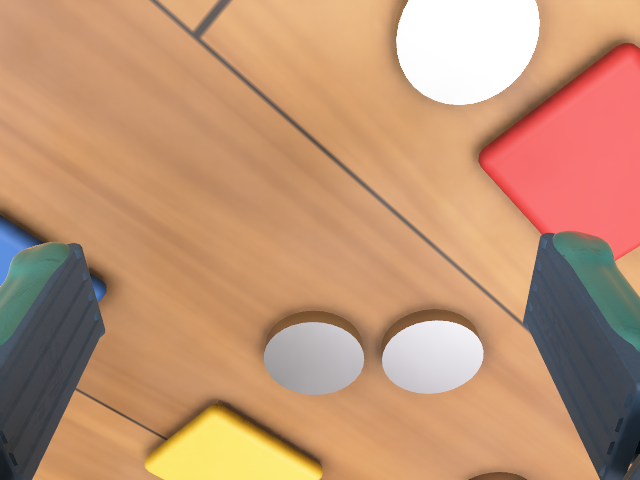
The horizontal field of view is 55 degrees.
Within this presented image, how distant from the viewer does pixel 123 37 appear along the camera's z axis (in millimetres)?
163

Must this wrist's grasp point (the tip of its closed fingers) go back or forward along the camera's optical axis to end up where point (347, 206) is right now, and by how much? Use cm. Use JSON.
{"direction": "forward", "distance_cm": 5.5}

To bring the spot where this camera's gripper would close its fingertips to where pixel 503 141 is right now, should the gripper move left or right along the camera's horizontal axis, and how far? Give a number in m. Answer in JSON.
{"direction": "right", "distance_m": 0.053}

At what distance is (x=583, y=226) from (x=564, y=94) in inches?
1.69

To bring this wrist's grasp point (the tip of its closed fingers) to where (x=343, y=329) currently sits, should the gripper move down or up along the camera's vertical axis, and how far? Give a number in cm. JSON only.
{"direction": "down", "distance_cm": 2.2}

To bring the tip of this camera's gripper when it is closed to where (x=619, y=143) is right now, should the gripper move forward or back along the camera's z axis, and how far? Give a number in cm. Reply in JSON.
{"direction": "forward", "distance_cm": 3.4}

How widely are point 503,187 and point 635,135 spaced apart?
37mm

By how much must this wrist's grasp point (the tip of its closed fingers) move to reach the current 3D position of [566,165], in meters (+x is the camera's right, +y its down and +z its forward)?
(0.072, -0.030, 0.038)

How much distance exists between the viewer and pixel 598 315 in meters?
0.106

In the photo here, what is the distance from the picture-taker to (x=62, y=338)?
0.119 m

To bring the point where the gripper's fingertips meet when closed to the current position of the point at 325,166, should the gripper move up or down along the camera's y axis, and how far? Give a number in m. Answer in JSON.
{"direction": "up", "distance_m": 0.031}

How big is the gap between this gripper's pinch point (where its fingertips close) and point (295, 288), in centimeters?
7.4

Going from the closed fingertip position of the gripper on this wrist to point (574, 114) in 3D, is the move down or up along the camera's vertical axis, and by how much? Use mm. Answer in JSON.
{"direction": "up", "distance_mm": 43}

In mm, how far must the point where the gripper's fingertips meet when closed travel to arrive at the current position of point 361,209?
60

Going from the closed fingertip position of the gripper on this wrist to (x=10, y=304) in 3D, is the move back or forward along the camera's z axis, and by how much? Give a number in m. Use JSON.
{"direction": "back", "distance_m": 0.025}

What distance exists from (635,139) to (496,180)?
0.038 meters

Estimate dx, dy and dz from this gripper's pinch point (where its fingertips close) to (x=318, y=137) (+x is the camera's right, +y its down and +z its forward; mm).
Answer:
(1, -39, 42)

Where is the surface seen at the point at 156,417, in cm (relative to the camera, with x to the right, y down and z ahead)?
(-6.6, 7.1, 24.6)

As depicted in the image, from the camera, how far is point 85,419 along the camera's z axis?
247mm

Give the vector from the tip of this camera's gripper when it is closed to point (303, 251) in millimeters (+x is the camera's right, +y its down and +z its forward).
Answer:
(-4, -5, 64)
